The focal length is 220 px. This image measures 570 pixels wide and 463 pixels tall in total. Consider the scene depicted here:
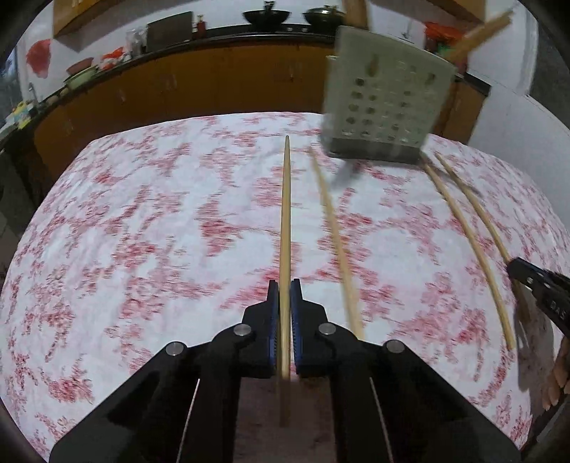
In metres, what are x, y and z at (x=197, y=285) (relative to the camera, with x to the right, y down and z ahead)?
(-0.055, 0.034, 0.128)

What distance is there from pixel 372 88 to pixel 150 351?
0.27m

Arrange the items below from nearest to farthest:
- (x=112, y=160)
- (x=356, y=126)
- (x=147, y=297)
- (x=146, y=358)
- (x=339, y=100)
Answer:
(x=146, y=358)
(x=147, y=297)
(x=339, y=100)
(x=356, y=126)
(x=112, y=160)

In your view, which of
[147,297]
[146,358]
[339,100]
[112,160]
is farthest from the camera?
[112,160]

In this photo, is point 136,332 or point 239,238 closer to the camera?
point 136,332

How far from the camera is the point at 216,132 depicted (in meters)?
0.26

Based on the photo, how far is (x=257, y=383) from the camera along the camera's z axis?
9.5cm

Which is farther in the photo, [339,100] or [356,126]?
[356,126]

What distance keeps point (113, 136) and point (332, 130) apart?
14.63 inches

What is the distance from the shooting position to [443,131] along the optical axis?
4.071 ft

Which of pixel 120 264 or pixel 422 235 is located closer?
pixel 120 264

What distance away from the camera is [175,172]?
20.1 cm

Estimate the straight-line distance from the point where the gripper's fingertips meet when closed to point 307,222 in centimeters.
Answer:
5.7

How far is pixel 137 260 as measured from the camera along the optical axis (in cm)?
13.5

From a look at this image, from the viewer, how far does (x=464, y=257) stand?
14.7cm

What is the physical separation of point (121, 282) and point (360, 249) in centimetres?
17.5

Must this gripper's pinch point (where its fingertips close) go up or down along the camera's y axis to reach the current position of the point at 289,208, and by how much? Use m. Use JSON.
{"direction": "up", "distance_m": 0.052}

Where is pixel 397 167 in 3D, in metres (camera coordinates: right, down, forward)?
(0.132, -0.074, 0.224)

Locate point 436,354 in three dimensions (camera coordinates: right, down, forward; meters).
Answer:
(0.098, 0.079, 0.099)

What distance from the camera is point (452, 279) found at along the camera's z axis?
133mm

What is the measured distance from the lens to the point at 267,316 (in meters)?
0.09

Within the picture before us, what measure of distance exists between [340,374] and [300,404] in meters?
0.06

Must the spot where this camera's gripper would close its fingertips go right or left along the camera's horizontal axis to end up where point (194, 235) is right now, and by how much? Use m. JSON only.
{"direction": "left", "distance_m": 0.066}

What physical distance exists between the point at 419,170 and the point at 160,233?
284 mm

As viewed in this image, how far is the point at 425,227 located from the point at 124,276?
0.25 metres

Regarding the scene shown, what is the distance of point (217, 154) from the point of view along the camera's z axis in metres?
0.22

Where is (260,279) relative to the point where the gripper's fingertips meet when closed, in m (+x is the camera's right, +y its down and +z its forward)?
(-0.014, -0.005, 0.004)
